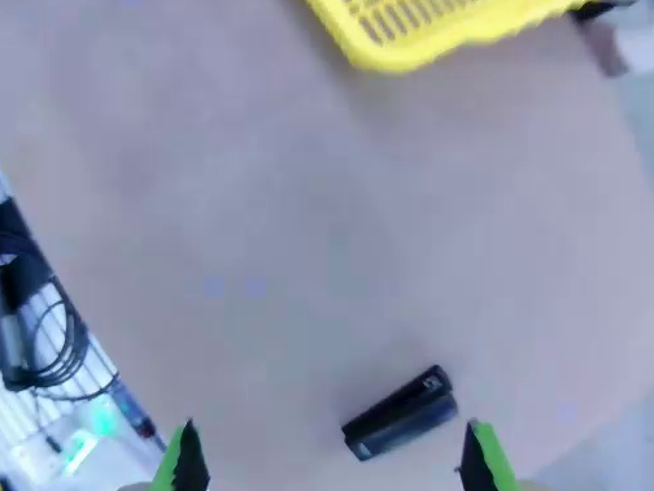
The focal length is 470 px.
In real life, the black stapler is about 0.112 m long.
